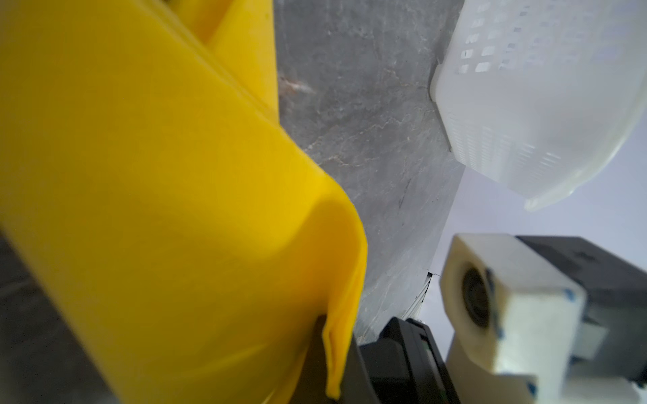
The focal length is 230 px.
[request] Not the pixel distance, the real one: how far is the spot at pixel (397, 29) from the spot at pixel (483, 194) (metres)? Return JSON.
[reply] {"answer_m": 0.497}
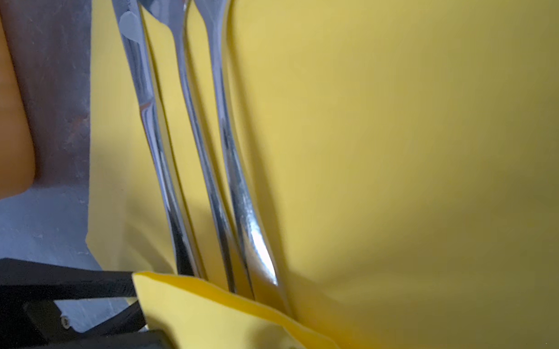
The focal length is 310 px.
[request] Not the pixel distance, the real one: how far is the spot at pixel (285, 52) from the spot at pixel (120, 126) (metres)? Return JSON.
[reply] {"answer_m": 0.099}
